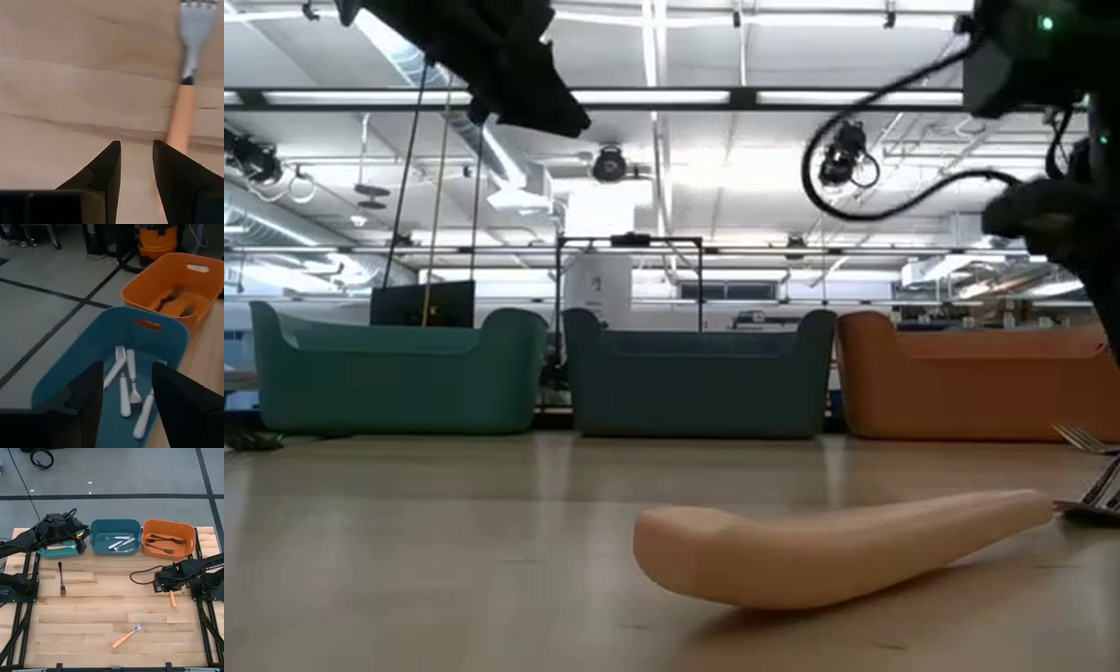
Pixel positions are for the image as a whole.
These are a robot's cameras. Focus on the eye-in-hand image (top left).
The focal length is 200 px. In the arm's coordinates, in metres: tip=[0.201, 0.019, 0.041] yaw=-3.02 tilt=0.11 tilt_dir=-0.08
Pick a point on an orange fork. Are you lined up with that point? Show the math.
Orange fork: pixel (187, 93)
Spot straight below the gripper: (140, 114)
Error right in the image ≈ 0.034 m
Error up in the image ≈ 0.017 m
Image right, in the arm's axes = (cos(yaw), sin(yaw)) = (cos(-3.02), sin(-3.02)) = (-0.993, -0.121)
Image up, in the arm's axes = (-sin(yaw), cos(yaw)) = (0.121, -0.993)
Move = error right × image right + error up × image up = 0.034 × (-0.993, -0.121) + 0.017 × (0.121, -0.993) = (-0.032, -0.021) m
Target = tip + move = (0.201, 0.019) + (-0.032, -0.021) = (0.169, -0.002) m
Distance to move = √((-0.032)² + (-0.021)²) = 0.038 m
Lined up (within 0.02 m)? 0.038 ≥ 0.02, so no
